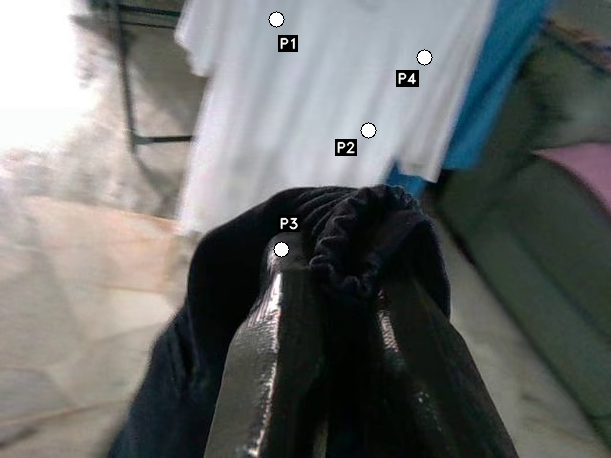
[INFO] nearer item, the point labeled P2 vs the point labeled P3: The point labeled P3.
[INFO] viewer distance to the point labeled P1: 22.6 inches.
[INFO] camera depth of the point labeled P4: 22.6 inches.
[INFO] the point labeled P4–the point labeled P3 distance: 23.0 inches.
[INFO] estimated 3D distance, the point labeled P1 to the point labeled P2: 8.6 inches.
